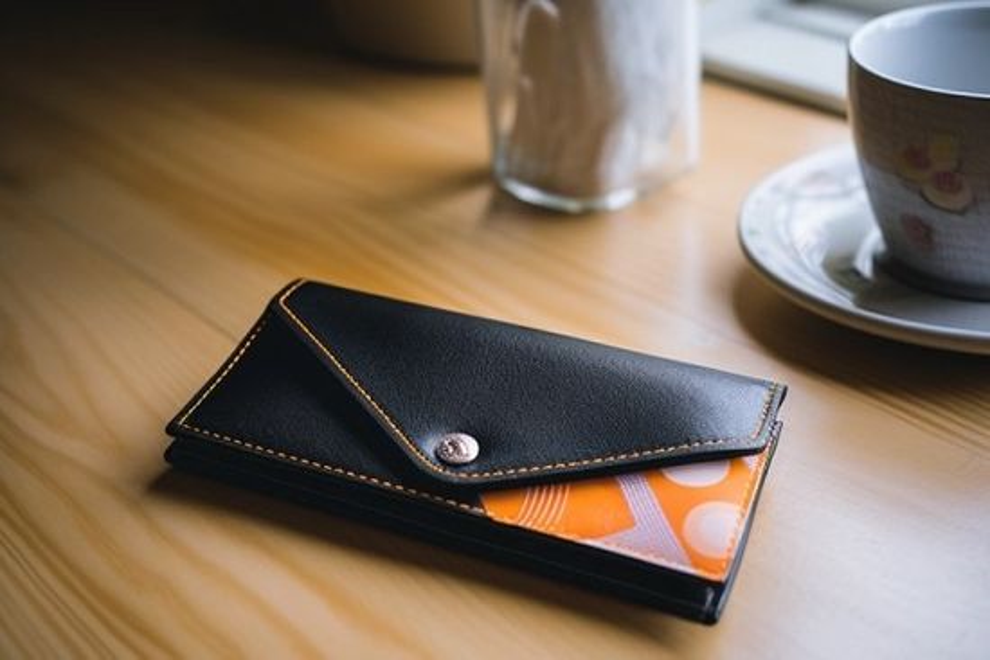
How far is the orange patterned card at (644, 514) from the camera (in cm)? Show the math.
Endpoints: (483, 511), (770, 462)
Real span ≈ 10.4 cm
Span in pixels = √((770 - 483)² + (511 - 462)²) = 291 px
Focal length ≈ 1090 px
Distance from the camera = focal length × real span / span in pixels = 1090 × 10.4 / 291 = 39.0 cm
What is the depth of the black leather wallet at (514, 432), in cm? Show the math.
Endpoints: (219, 366), (752, 522)
Real span ≈ 21.4 cm
Span in pixels = √((752 - 219)² + (522 - 366)²) = 555 px
Distance from the camera = focal length × real span / span in pixels = 1090 × 21.4 / 555 = 42.0 cm
